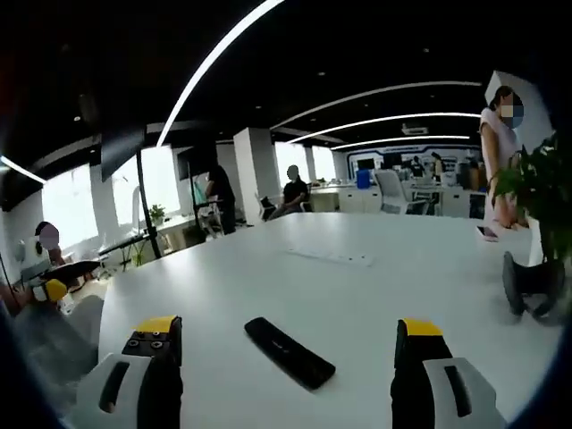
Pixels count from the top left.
<question>In three-dimensional space, how far apart are the surface at (328, 174) and the surface at (296, 215)? Tell me briefly.</question>
<answer>~4.41 metres</answer>
<question>The surface at (315, 175) is how far from the camera? Tell me briefly.</question>
<answer>I'd say 5.22 metres.</answer>
<question>depth of the surface at (302, 145) relative to the surface at (296, 215), how much more
Tell me briefly.</question>
<answer>by 3.95 metres</answer>
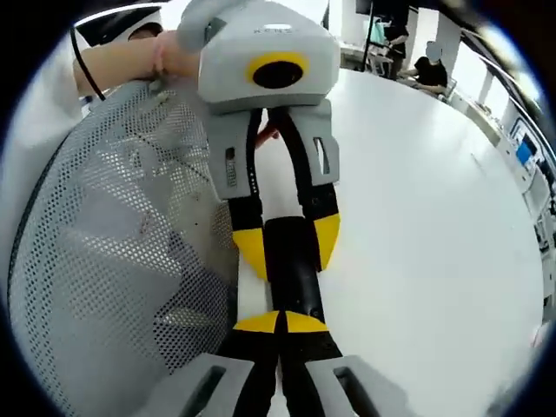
<question>In three-dimensional space, how far apart are the surface at (389, 312) and the surface at (275, 148)? Tell me briefly.</question>
<answer>~0.23 metres</answer>
<question>The surface at (390, 163) is how far from the camera? Tell me briefly.</question>
<answer>I'd say 0.22 metres.</answer>
<question>depth of the surface at (413, 125) relative to the surface at (389, 312), how much more
Tell me briefly.</question>
<answer>by 0.15 metres</answer>
